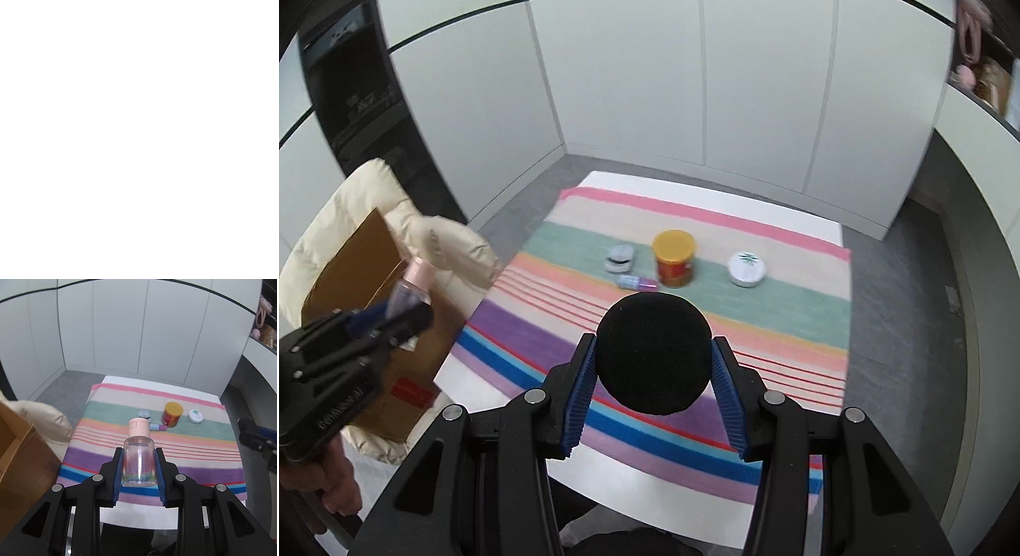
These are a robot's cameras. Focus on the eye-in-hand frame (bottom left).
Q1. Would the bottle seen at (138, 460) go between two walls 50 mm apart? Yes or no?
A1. Yes

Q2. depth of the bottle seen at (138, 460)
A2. 4.3 in from the camera.

